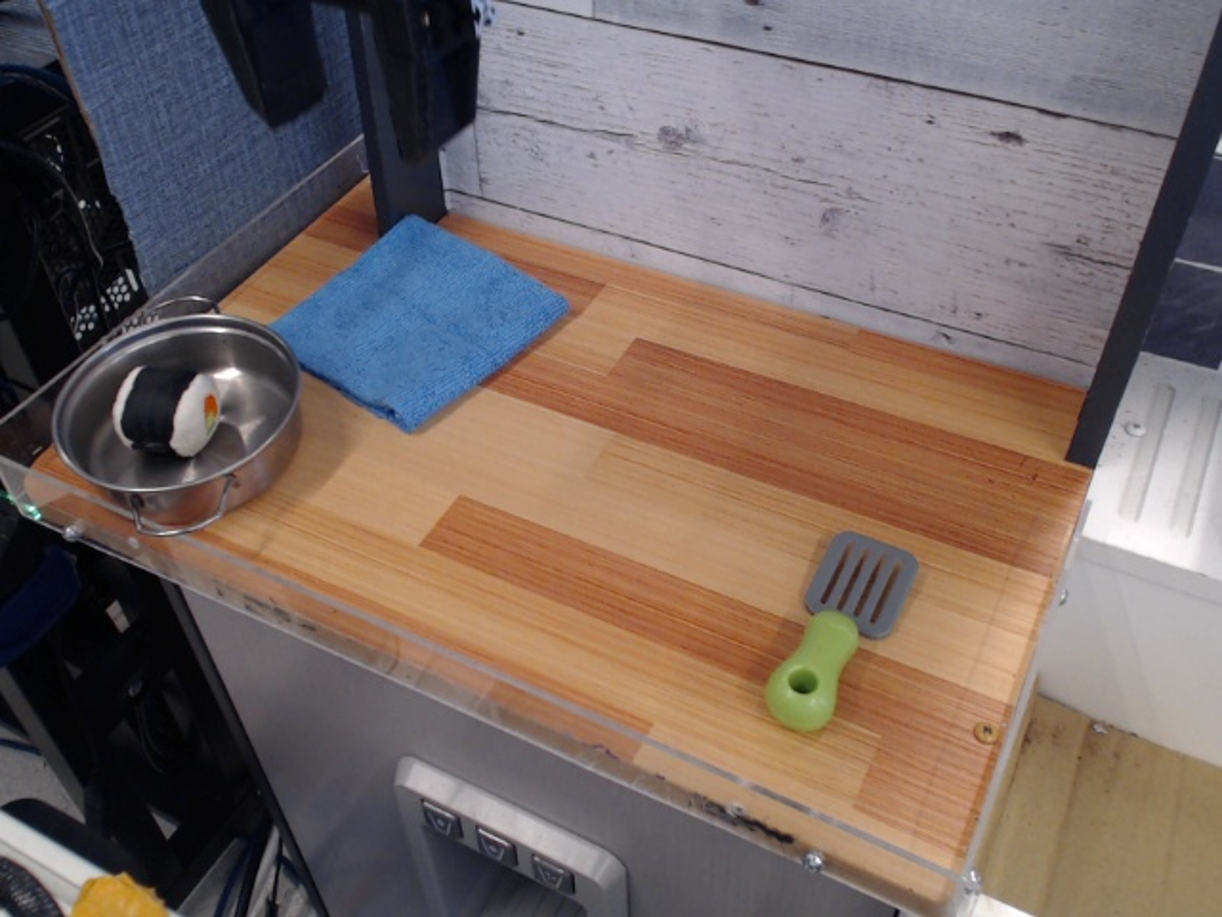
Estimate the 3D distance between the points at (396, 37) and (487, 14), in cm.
2.4
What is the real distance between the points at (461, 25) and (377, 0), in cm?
2.1
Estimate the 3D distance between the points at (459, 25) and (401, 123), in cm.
3.3
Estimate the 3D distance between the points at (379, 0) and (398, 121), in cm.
3.4
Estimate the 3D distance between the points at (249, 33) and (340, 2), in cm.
3.5
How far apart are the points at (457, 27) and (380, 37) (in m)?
0.020
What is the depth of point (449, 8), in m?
0.291
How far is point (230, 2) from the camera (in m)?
0.318
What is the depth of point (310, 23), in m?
0.346
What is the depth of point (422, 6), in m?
0.289
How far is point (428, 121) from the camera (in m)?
0.311
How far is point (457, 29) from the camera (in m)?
0.294
